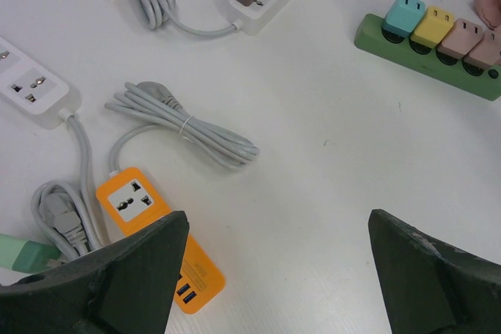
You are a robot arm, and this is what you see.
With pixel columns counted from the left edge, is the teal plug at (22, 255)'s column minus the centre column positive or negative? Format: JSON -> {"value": "negative"}
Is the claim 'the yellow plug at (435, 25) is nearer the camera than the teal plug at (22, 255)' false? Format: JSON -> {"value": "yes"}
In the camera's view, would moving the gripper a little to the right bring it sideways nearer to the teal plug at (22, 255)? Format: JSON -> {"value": "no"}
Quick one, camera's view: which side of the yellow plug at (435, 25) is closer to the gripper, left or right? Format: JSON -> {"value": "left"}
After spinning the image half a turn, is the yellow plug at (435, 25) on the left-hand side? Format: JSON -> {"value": "yes"}
